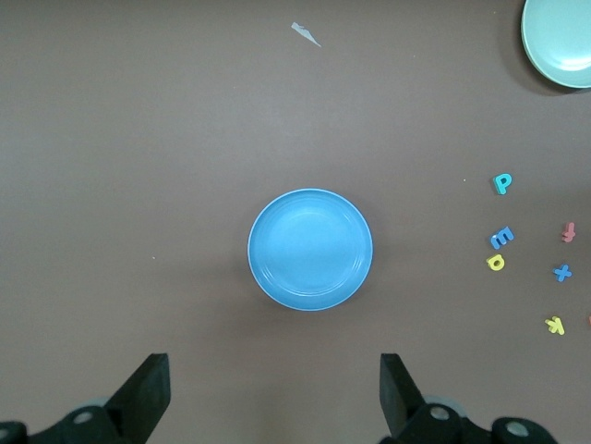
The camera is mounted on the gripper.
If the camera's axes are x forward, y left, z up, what are the coordinates of the yellow letter relative to the camera, in mm?
Answer: 598, -332, -62
